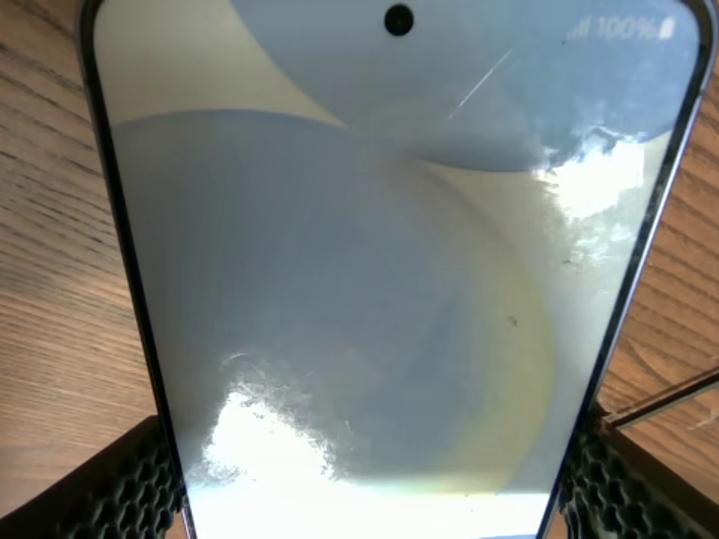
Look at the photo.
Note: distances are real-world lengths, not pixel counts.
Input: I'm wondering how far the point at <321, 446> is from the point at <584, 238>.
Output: around 5.5 cm
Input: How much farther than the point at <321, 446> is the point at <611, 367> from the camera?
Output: around 11.5 cm
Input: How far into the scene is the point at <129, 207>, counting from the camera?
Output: around 6.5 cm
